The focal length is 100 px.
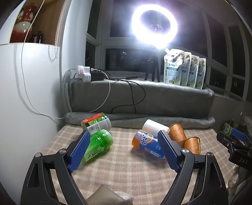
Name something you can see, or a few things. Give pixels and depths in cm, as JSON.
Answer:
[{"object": "white cup", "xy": [153, 127], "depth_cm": 33.6}, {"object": "orange cups", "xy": [176, 132], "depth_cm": 31.7}]

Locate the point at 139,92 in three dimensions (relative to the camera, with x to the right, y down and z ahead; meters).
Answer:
(0.065, -0.056, 0.419)

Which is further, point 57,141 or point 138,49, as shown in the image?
point 138,49

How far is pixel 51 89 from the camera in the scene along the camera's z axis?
360 mm

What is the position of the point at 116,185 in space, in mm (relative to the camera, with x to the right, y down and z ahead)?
(-21, 206, 183)

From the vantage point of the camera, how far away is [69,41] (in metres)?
0.403

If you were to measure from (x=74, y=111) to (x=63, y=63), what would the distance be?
273 millimetres

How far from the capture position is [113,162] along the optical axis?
257mm

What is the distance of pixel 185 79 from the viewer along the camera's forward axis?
1.661 ft

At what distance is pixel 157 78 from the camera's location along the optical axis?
1.640 feet

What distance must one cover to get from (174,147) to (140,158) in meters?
0.250

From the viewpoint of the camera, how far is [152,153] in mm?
265

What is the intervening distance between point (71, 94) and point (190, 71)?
0.712m

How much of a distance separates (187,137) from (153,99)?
24.8cm

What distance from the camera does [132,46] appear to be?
1006 mm

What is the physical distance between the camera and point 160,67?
1097 mm

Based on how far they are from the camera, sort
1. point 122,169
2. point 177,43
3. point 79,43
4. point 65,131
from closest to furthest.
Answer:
point 122,169, point 65,131, point 79,43, point 177,43

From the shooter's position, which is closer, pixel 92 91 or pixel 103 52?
pixel 92 91
